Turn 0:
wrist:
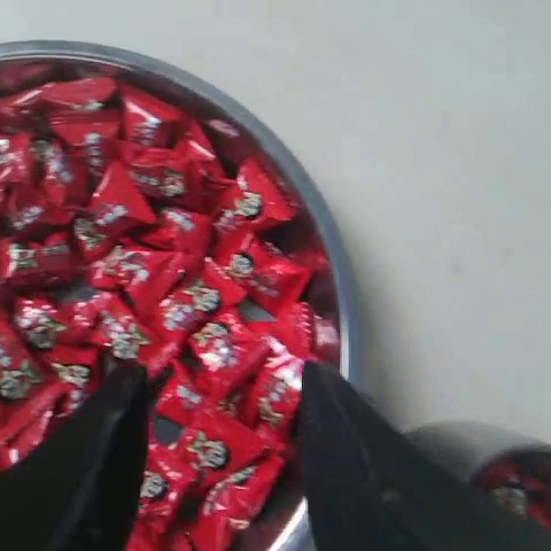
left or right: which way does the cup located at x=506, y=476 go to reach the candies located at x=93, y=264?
Left
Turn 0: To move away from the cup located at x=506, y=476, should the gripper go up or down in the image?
Up
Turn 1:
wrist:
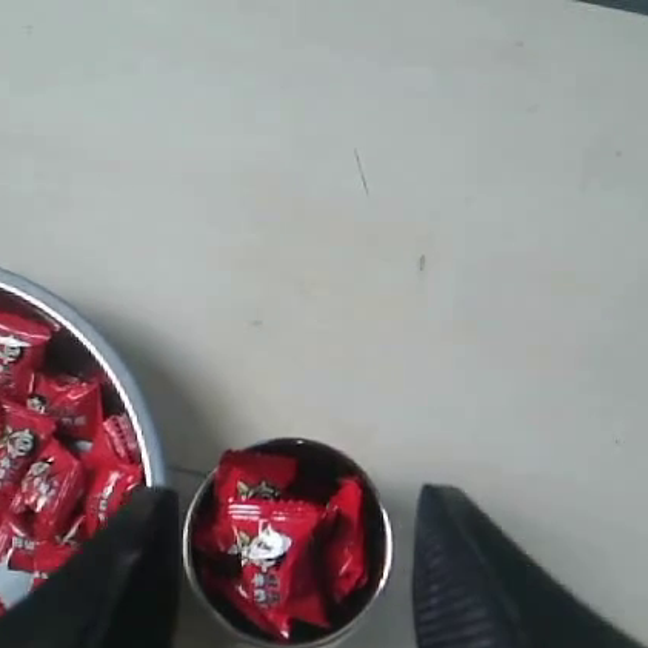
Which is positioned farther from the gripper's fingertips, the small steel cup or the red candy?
The red candy
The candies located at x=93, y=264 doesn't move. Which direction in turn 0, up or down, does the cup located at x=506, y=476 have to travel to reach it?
Up
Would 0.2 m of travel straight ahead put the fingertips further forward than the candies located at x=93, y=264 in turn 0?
Yes
